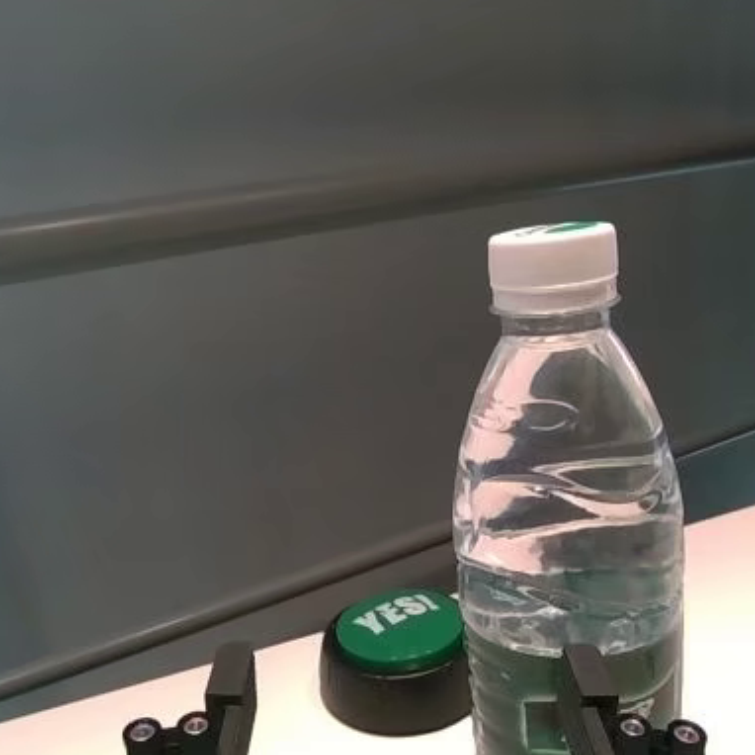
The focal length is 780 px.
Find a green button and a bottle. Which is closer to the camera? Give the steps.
Green button: at (402, 633), depth ≈ 37.1 cm
Bottle: at (568, 520), depth ≈ 18.9 cm
Depths: 18.9 < 37.1
Closer to the camera: bottle
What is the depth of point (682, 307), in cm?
117.9
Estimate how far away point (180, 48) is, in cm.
77.8
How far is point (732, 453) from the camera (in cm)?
129.8
